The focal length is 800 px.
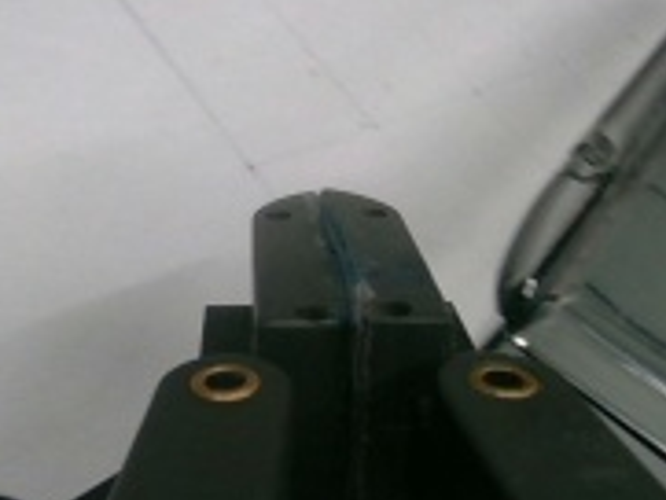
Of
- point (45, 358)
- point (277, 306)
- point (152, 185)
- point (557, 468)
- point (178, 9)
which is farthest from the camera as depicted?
point (178, 9)

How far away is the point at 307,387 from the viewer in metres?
0.09

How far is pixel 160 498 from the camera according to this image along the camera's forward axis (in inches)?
2.38

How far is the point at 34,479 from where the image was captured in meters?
0.10

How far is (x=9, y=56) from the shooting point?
14.6 cm

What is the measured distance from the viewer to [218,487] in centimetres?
6.2

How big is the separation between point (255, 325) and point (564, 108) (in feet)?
0.42

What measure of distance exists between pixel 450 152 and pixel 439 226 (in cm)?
2.1

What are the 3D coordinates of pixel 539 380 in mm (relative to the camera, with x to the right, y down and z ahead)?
(20, 13, 80)

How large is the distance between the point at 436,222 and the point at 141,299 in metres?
0.06

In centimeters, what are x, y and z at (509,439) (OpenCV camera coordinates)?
(1.5, 1.7, 7.0)

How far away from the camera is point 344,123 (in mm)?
163

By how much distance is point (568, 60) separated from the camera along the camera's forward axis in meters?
0.20

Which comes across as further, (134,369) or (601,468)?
(134,369)

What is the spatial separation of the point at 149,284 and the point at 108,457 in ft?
0.10

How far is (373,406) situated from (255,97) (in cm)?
9.1

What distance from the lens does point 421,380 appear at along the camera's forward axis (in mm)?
86

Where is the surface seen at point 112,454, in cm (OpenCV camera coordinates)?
(-3.1, 2.9, 10.9)

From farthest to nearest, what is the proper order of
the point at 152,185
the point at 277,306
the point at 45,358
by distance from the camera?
1. the point at 152,185
2. the point at 45,358
3. the point at 277,306

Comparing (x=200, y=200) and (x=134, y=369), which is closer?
(x=134, y=369)

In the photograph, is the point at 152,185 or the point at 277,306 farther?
the point at 152,185

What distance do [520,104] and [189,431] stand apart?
0.449ft

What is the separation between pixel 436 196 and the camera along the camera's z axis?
0.523ft
